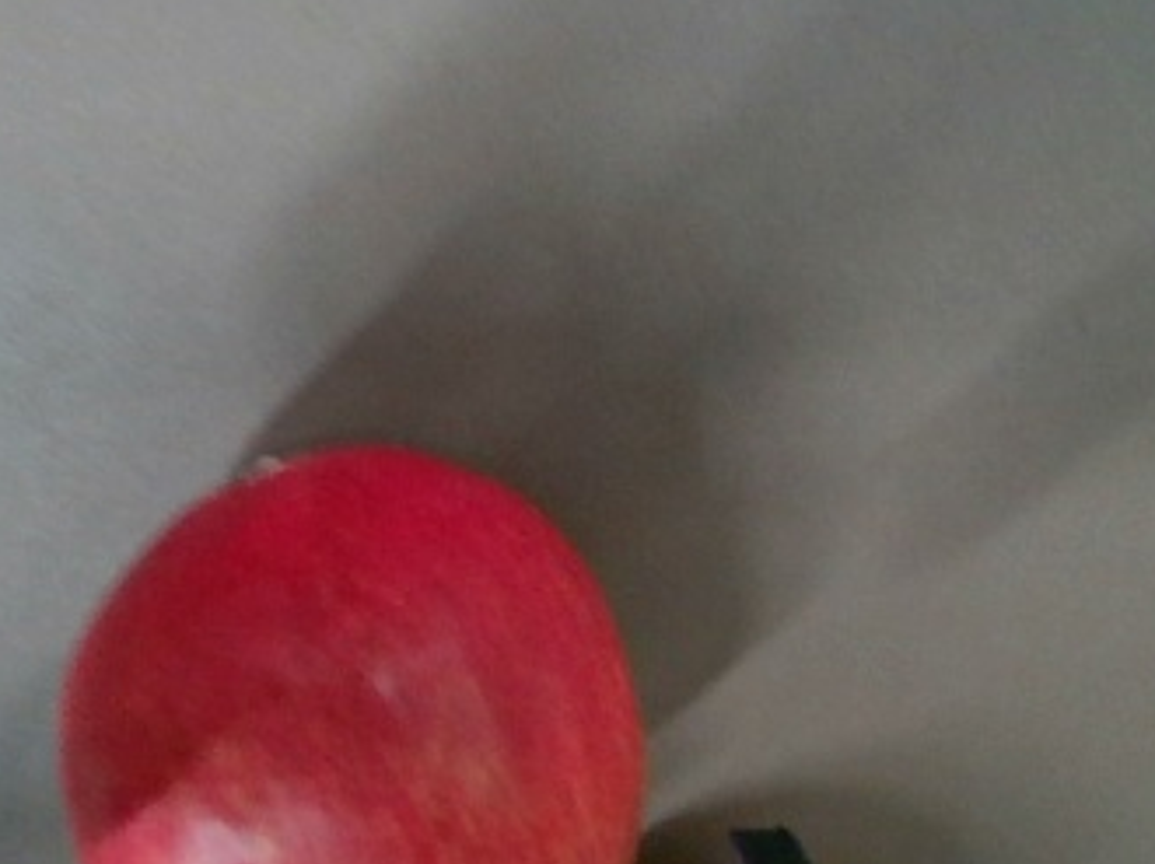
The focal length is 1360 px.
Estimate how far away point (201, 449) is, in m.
0.202
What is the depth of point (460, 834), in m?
0.146
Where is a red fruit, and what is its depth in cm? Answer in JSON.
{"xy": [351, 736], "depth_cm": 14.4}
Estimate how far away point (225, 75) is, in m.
0.185
